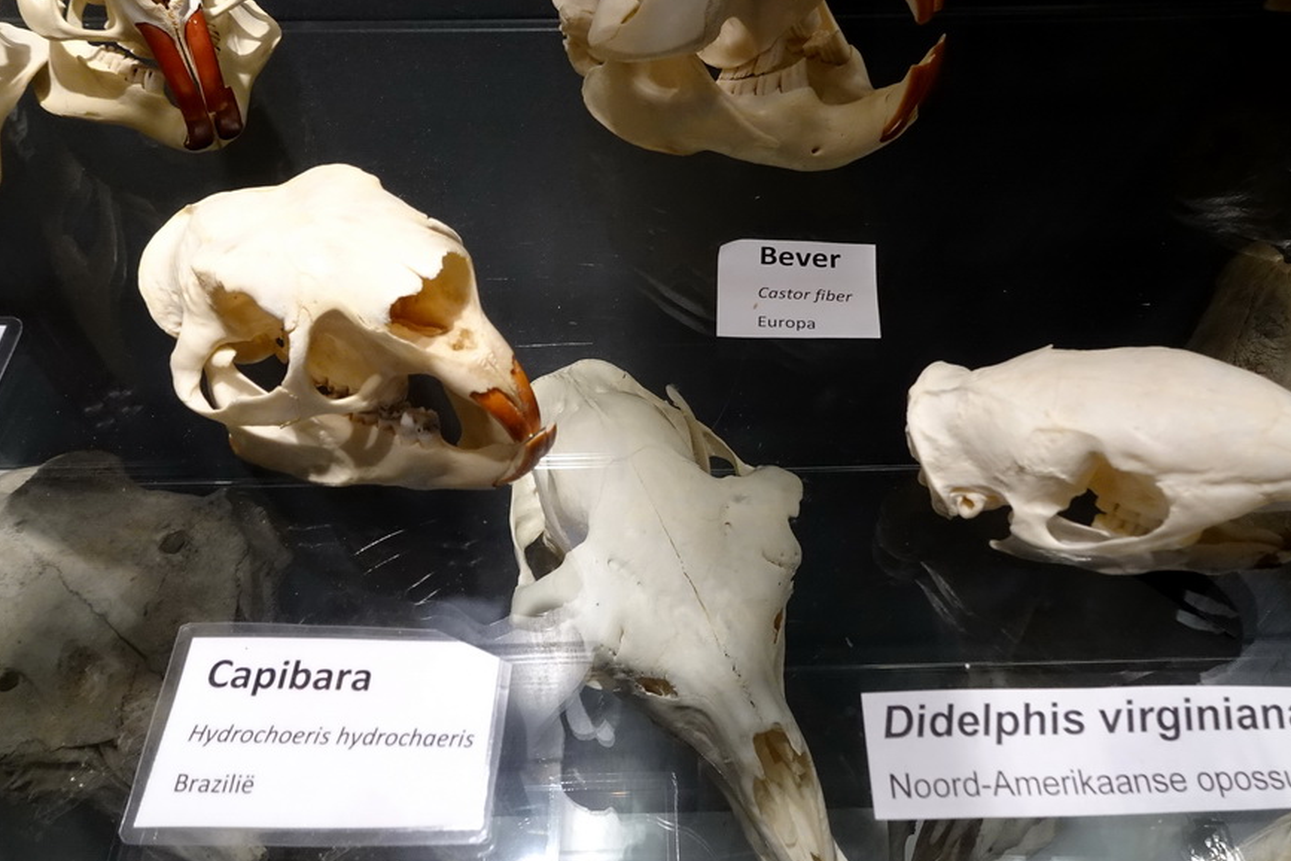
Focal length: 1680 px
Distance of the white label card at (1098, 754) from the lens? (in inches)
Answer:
13.5 inches
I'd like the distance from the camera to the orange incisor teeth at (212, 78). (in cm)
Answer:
44.2 centimeters
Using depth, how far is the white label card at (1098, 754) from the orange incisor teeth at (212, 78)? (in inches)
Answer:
11.1 inches
